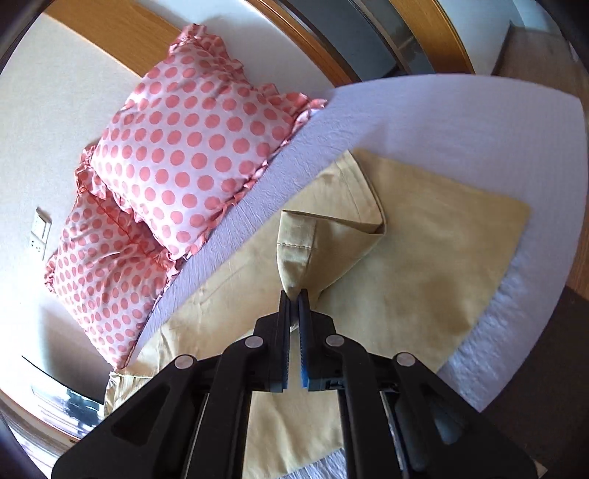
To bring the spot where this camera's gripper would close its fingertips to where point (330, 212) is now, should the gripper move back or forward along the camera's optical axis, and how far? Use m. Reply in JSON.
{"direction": "forward", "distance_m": 0.062}

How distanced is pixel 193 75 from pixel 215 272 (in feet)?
1.244

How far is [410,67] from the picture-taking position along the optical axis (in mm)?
927

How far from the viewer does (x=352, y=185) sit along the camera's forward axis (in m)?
0.190

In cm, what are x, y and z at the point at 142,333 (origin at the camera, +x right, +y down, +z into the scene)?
(-37.7, 23.3, 43.7)

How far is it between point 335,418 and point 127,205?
0.578 meters

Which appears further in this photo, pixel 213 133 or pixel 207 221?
pixel 207 221

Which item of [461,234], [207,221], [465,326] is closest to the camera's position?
[465,326]

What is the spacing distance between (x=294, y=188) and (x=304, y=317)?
0.674 feet

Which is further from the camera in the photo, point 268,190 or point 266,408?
point 268,190

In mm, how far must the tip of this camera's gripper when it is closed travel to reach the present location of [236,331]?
102

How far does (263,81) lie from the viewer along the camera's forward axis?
0.484 metres

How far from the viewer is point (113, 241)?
1.463 ft

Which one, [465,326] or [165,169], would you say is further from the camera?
[165,169]

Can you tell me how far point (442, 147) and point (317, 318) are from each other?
0.540 feet

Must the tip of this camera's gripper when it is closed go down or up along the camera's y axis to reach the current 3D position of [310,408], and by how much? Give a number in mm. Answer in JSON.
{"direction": "down", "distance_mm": 64}

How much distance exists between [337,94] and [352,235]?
1.223ft

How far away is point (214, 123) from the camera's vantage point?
0.339m

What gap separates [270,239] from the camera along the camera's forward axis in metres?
0.242

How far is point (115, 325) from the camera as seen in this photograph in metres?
0.420

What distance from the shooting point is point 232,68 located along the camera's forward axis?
0.409m

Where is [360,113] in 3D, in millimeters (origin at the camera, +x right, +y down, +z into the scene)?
(92, -176, 272)

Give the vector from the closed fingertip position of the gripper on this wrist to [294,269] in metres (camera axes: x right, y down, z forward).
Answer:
(-0.001, -0.018, 0.009)

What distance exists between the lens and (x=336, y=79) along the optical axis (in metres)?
0.547

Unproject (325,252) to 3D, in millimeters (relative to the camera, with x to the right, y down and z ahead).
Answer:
(19, 8, 142)

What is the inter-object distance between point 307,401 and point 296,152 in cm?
32.5

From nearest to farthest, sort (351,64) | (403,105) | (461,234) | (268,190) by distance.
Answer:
(461,234) < (403,105) < (268,190) < (351,64)
